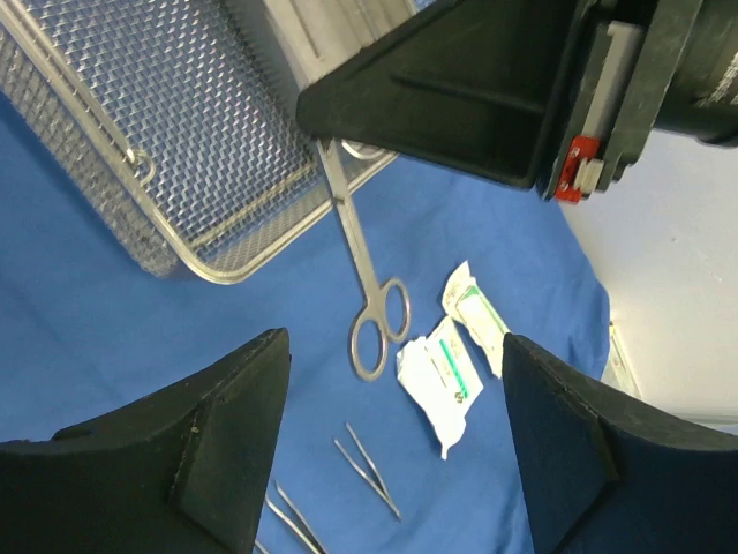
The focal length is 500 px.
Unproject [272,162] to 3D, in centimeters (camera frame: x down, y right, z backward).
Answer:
(-8.3, -6.8, -36.4)

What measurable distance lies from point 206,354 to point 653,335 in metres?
0.723

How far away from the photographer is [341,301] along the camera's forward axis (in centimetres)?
39.5

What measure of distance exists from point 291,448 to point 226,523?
10.30 inches

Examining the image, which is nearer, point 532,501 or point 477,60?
point 532,501

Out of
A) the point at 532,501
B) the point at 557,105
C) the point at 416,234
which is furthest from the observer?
the point at 416,234

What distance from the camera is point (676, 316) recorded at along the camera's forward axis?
0.731 meters

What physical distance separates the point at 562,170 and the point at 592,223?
63.8 centimetres

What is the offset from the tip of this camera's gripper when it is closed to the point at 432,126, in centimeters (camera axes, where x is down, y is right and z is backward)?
(-6.7, 1.3, -1.1)

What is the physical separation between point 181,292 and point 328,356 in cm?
12.0

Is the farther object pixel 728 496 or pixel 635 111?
pixel 635 111

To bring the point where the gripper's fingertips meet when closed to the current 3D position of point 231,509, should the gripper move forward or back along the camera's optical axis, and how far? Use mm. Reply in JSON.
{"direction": "back", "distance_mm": 49}

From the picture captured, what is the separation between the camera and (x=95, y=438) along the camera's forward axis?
0.070 metres

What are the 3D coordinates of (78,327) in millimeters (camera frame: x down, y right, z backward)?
(26, -151, -270)

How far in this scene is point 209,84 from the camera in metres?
0.337

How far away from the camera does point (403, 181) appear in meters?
0.465

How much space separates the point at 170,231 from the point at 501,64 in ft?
0.543

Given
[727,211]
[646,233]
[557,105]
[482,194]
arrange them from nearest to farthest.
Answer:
[557,105] < [482,194] < [727,211] < [646,233]

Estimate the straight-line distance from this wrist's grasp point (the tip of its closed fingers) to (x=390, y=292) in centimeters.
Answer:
28.7

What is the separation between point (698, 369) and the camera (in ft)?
2.513

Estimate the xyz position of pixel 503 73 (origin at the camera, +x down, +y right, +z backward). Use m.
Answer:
(-0.062, 0.041, -0.149)

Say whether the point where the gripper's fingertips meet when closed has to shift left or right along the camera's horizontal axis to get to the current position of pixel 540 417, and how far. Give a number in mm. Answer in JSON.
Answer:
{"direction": "right", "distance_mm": 29}

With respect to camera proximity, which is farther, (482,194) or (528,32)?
(482,194)

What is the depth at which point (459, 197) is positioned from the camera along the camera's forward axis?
52.6 centimetres

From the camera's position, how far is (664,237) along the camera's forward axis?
2.200 feet

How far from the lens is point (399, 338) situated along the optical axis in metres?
0.428

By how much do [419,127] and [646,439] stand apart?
121mm
